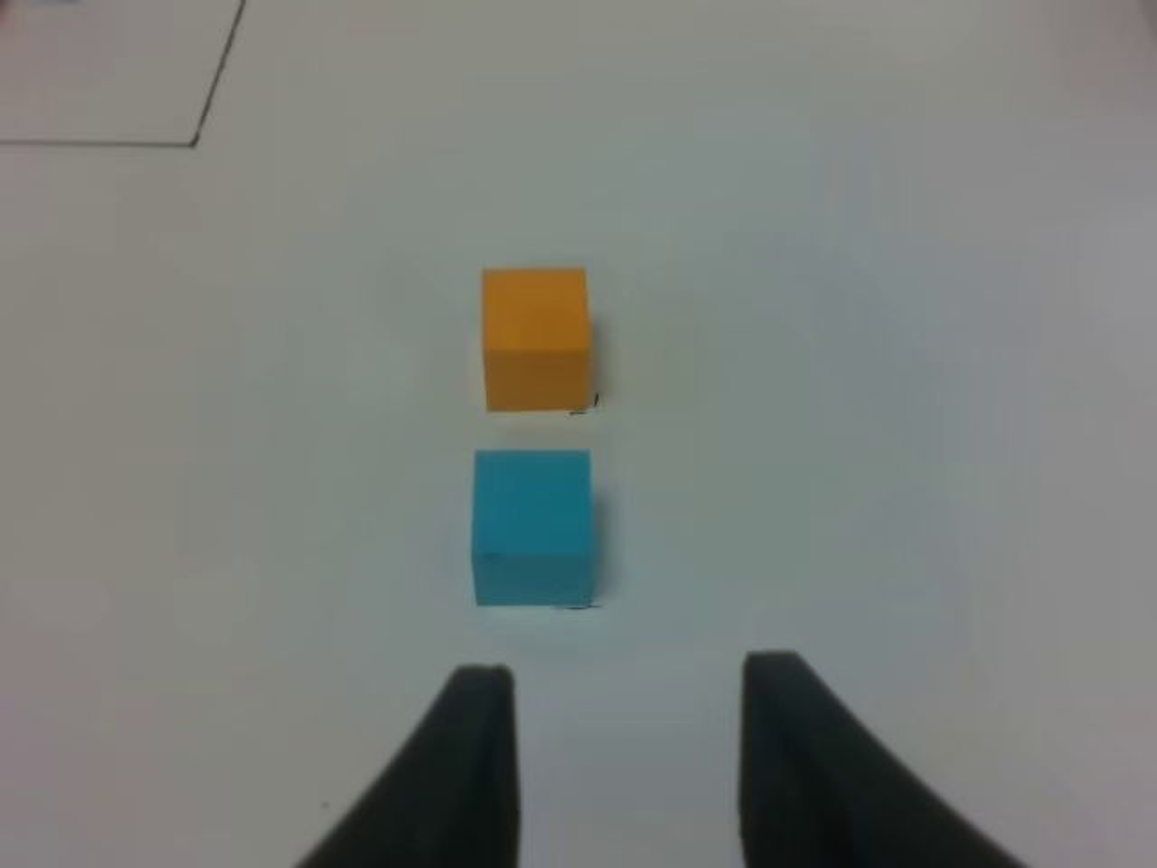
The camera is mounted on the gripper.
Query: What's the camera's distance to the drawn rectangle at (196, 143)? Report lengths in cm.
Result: 52.3 centimeters
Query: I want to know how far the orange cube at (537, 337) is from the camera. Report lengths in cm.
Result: 41.1 centimeters
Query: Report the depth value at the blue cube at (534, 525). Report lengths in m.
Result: 0.366 meters
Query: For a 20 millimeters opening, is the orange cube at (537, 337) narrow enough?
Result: no
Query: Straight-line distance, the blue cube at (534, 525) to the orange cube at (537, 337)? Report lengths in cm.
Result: 8.1 centimeters
